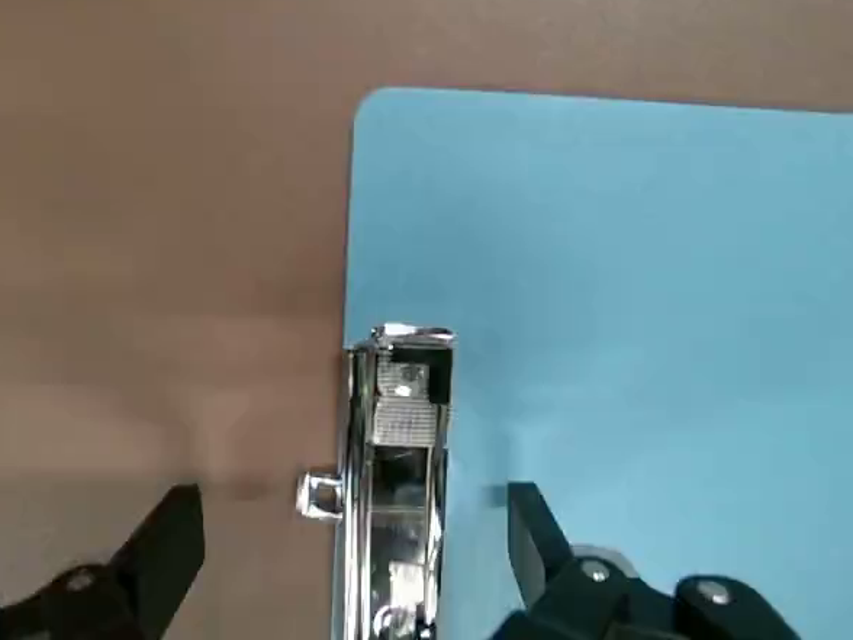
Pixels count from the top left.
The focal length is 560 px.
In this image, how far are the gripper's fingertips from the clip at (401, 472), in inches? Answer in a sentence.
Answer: The distance from the fingertips to the clip at (401, 472) is 0.6 inches.
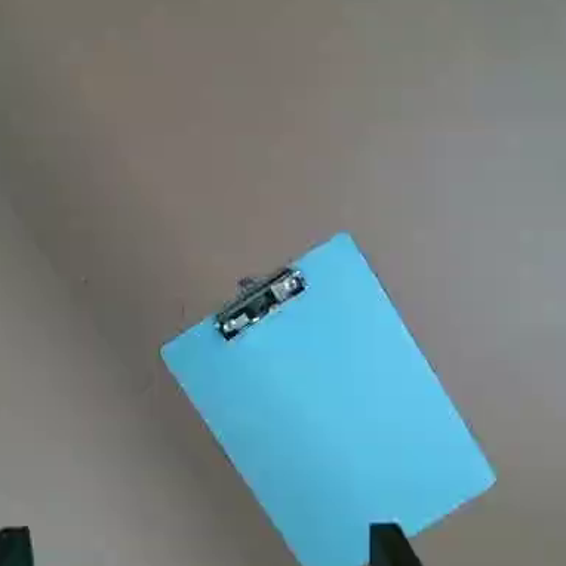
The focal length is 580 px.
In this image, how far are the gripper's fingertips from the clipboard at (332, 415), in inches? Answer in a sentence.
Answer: The distance from the fingertips to the clipboard at (332, 415) is 17.6 inches.
